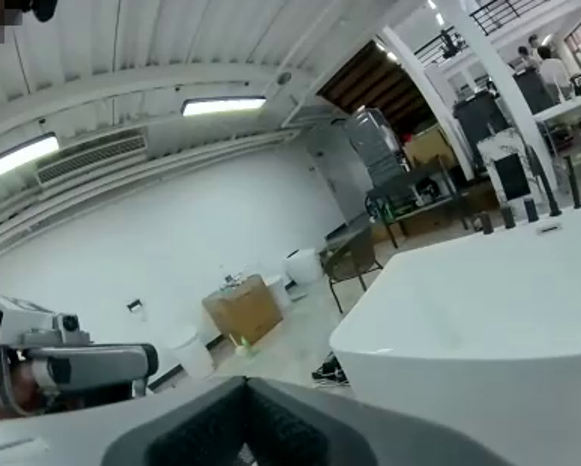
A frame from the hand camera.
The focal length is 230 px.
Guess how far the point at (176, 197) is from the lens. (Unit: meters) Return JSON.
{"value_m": 2.93}
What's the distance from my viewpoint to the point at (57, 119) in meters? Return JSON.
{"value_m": 1.29}
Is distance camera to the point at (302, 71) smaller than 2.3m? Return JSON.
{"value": false}
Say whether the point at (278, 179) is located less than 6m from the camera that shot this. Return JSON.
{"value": true}
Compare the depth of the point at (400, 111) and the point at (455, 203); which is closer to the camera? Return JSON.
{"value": "point at (455, 203)"}
